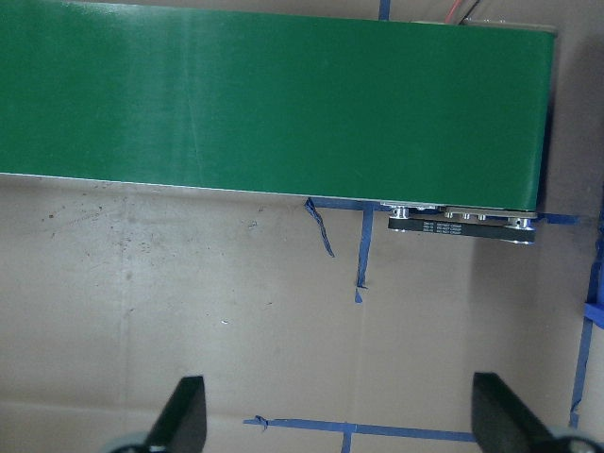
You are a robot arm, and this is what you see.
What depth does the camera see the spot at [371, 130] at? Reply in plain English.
Relative to the camera, the spot at [371, 130] sits at a depth of 37.4 centimeters.
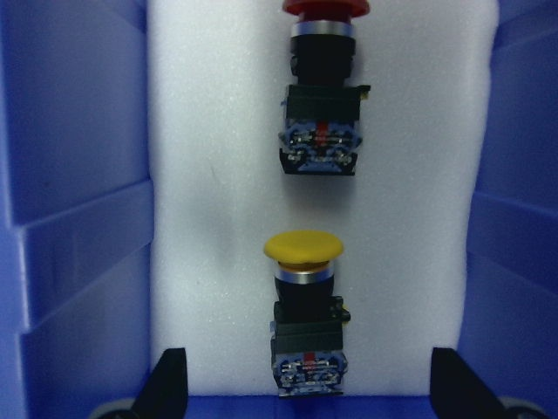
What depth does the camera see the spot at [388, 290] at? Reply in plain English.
Relative to the camera, the spot at [388, 290] sits at a depth of 22.1 centimeters.
